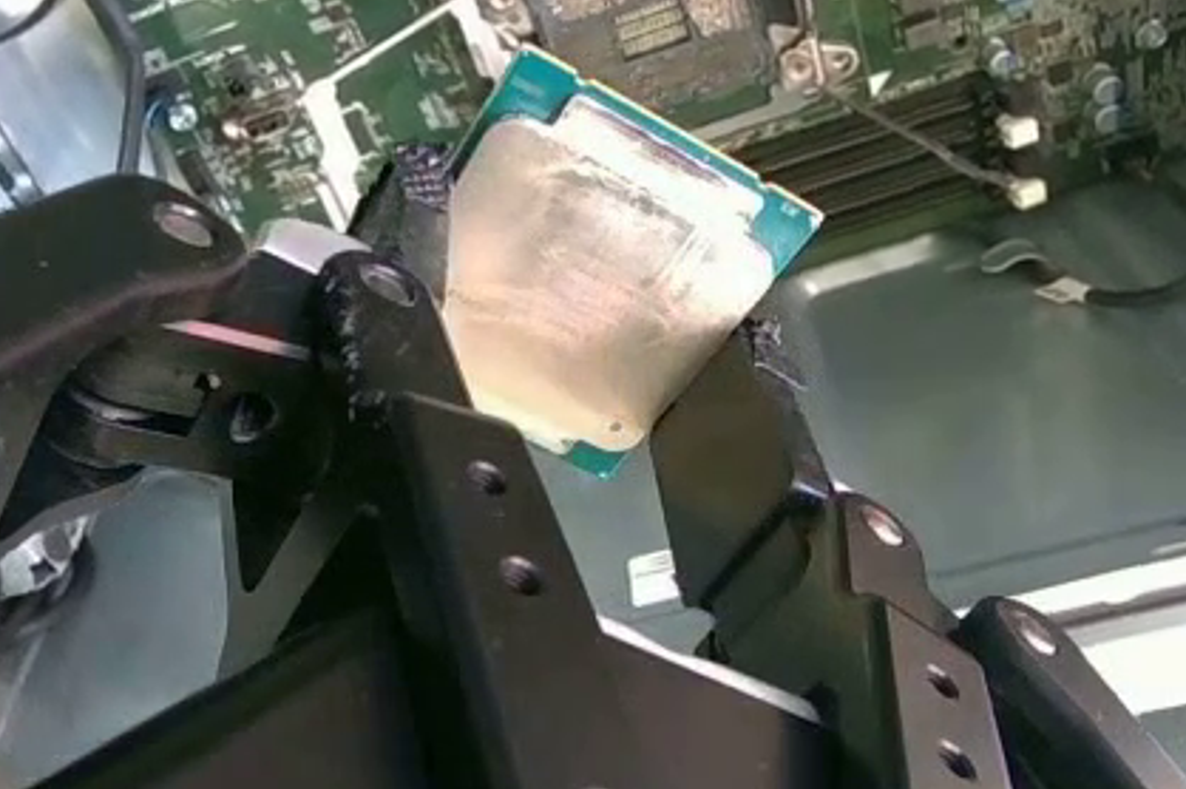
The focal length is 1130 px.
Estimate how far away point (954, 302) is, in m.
0.322
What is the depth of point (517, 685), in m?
0.069
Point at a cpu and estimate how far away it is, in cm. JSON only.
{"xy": [608, 268], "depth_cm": 14.3}
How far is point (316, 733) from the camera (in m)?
0.068
